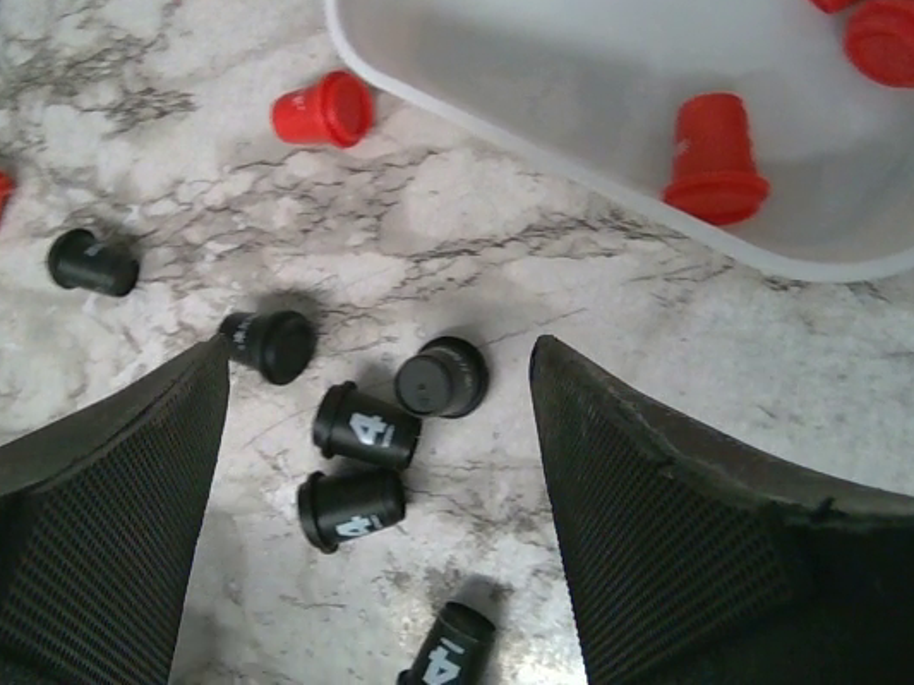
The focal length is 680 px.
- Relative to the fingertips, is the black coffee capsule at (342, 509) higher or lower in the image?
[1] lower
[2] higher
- 1
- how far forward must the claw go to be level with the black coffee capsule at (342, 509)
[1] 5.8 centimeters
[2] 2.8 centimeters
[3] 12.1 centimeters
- 2
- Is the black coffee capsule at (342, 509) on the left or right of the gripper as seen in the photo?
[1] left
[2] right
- 1
